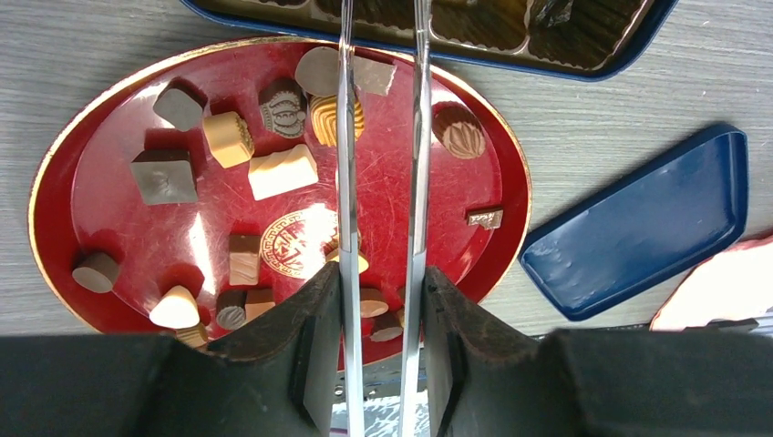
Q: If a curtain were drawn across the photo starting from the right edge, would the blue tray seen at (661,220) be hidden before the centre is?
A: Yes.
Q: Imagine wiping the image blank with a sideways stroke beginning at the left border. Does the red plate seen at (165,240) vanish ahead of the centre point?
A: Yes.
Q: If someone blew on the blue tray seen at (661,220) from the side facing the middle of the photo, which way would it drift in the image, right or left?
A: Right.
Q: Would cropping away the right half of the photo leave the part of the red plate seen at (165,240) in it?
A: Yes.
